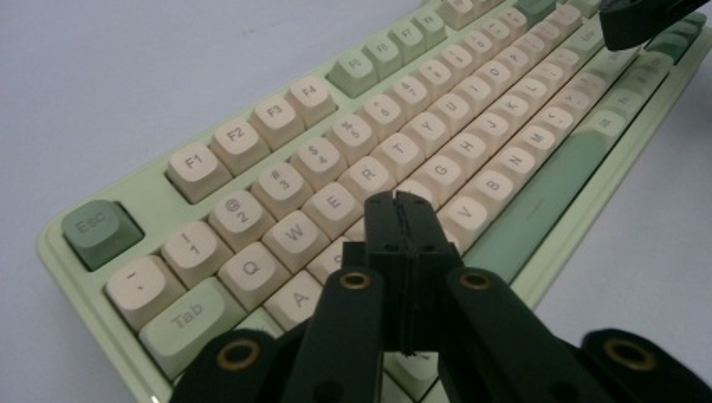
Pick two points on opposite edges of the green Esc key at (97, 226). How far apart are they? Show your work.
Real span ≈ 1.9 cm
Endpoints: (84, 205), (116, 254)
Span in the image = √((116 - 84)² + (254 - 205)²) = 59 px
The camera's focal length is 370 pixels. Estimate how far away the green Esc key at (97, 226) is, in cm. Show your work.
Depth = focal length · real span / span in the image = 370 · 1.9 / 59 = 11.9 cm
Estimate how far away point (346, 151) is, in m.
0.150
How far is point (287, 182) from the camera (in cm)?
13.7
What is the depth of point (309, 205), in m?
0.136
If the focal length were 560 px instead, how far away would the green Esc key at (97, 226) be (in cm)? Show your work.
Depth = focal length · real span / span in the image = 560 · 1.9 / 59 = 18.0 cm
